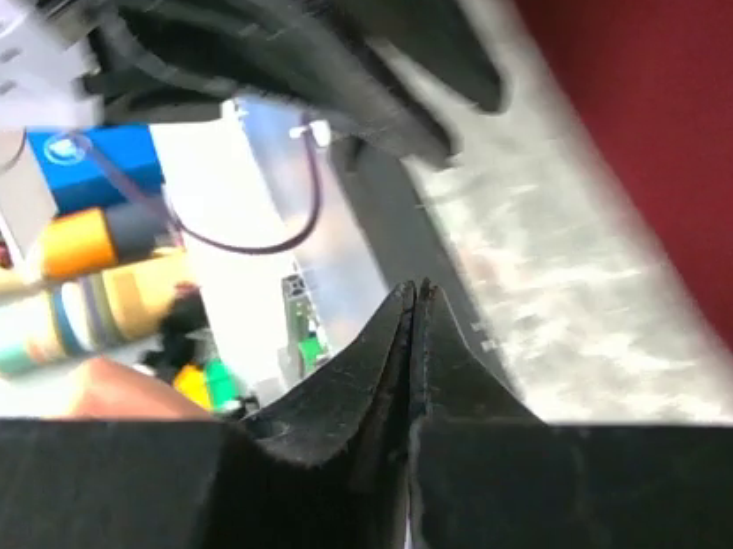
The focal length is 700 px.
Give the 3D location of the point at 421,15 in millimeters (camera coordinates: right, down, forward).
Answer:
(12, -56, 145)

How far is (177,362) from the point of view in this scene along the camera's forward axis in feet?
7.764

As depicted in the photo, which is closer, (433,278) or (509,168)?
(509,168)

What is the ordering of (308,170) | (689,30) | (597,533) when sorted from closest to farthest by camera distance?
1. (597,533)
2. (689,30)
3. (308,170)

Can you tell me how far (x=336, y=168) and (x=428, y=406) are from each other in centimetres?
45.6

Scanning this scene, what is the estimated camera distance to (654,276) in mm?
199

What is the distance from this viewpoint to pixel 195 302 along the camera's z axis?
8.057 feet

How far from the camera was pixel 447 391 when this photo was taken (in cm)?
8.9

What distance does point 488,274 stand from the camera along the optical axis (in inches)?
12.64

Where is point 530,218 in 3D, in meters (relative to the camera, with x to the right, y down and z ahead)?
(0.064, -0.022, 0.263)

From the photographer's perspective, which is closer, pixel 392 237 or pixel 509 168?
pixel 509 168

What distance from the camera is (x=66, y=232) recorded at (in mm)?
2474

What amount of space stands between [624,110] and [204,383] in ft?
6.861

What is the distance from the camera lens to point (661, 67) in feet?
0.474

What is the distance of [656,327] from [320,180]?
423 mm

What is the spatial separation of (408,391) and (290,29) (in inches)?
3.19

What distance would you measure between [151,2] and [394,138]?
58mm

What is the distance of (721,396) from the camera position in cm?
18.7

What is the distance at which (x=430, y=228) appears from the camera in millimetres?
378

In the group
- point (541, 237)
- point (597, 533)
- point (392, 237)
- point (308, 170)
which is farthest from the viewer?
point (308, 170)

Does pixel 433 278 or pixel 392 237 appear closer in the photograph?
pixel 433 278

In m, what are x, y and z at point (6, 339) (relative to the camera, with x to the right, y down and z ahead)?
(-1.133, 0.201, 2.347)

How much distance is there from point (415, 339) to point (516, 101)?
0.160 m
